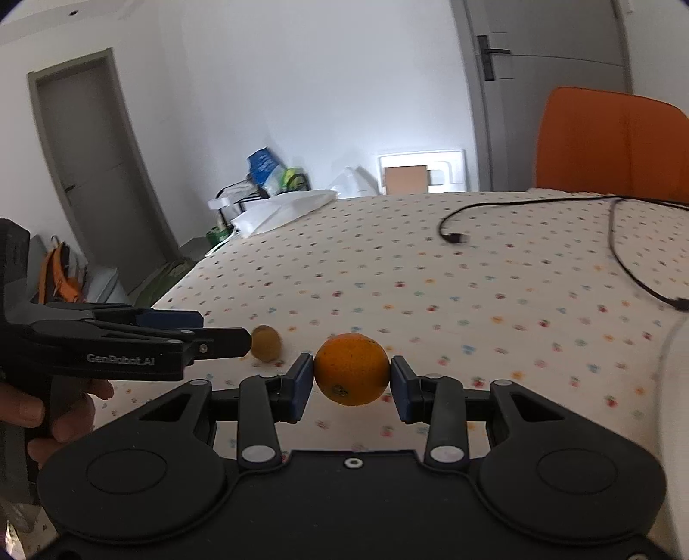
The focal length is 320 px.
### With pixel x=622, y=383 as zero, what's the depth of pixel x=85, y=203, in feet?
5.2 feet

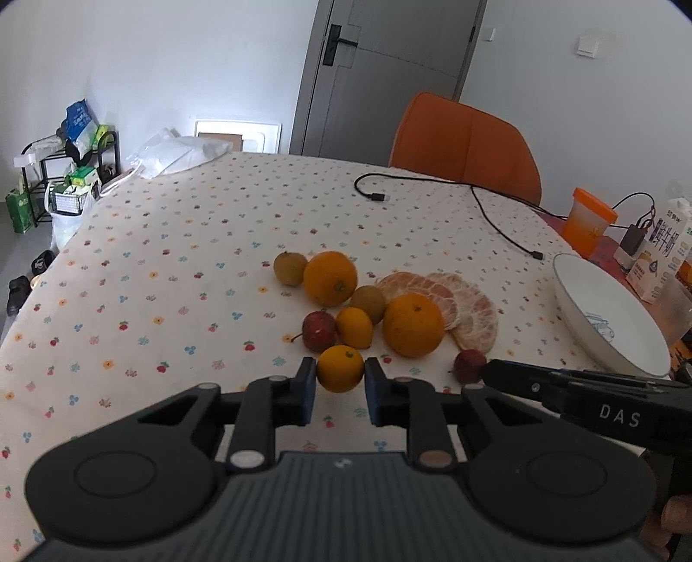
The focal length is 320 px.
### With pixel x=549, y=143 as zero, what's the depth of pixel x=132, y=81, in feet?
0.5 feet

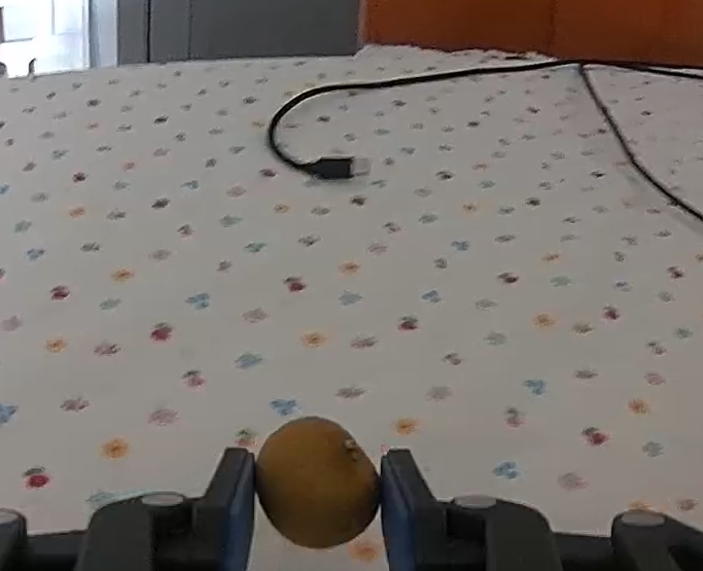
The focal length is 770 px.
### With pixel x=331, y=560 as zero, what's the depth of pixel x=358, y=387, in feet?
0.2 feet

